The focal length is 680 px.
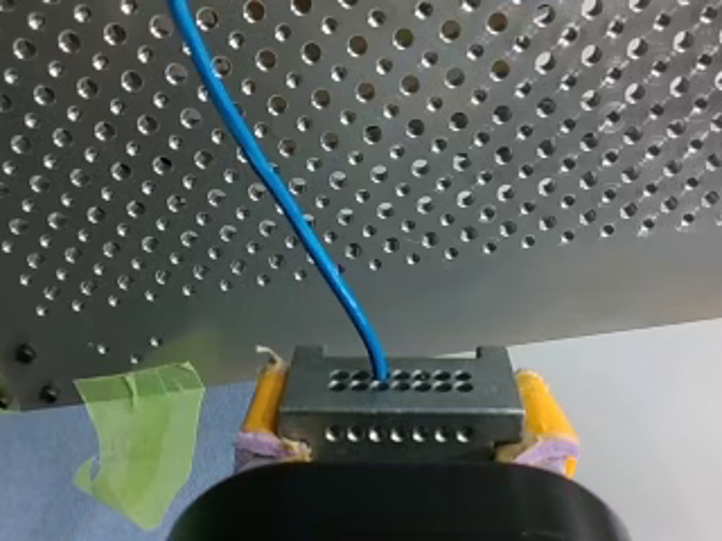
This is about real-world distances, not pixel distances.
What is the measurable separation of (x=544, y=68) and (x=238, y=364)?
0.23 metres

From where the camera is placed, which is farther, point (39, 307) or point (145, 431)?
point (145, 431)

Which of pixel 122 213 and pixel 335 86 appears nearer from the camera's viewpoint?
pixel 335 86

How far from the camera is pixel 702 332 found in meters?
0.43

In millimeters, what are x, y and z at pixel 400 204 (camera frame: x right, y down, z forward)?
(20, -33, 335)

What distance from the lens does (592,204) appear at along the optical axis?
0.33 m

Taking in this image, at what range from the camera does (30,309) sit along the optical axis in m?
0.37

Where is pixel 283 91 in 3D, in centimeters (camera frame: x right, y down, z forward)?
(-3.4, -7.9, 30.6)

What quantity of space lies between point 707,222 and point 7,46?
335 mm

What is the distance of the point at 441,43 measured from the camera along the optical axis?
0.29 m

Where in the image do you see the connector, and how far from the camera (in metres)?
[391, 400], 0.110 metres

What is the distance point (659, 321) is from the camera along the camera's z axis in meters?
0.37

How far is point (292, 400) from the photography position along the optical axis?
110 millimetres

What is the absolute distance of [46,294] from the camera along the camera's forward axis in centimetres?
36.8

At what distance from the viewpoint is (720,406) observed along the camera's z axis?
0.48 m

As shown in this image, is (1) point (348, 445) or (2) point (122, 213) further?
(2) point (122, 213)

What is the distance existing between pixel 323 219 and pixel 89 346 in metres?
0.15

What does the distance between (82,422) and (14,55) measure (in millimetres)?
289
